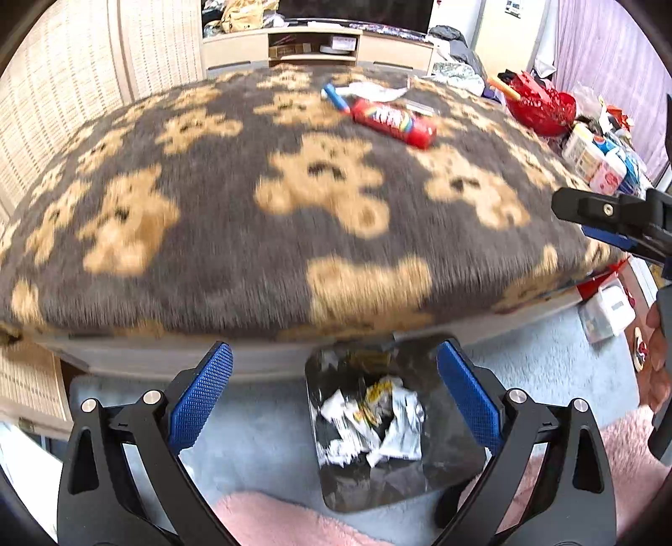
What is the distance between the camera and the bear-print blanket at x=294, y=219 (mm)? Number only. -> 168
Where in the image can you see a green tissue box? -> not in the image
Can you see the crumpled wrappers? Yes or no? -> yes
